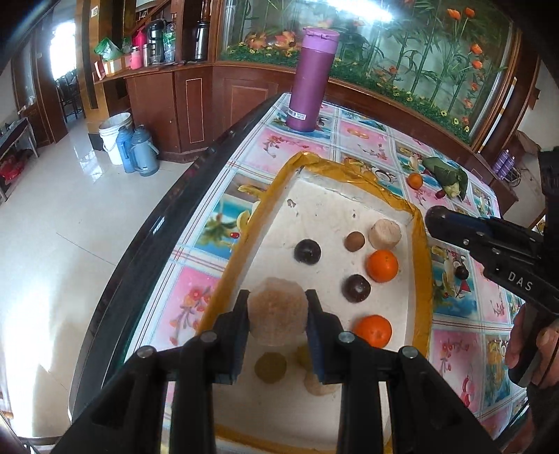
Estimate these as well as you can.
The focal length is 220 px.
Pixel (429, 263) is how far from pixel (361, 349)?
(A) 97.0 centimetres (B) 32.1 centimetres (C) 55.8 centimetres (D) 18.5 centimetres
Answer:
D
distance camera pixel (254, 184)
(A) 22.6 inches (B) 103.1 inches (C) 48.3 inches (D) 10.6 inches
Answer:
D
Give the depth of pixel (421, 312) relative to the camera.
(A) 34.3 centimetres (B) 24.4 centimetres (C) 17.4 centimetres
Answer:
C
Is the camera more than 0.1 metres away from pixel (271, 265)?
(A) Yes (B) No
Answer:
A
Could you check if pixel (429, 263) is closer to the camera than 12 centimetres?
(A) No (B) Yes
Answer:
A
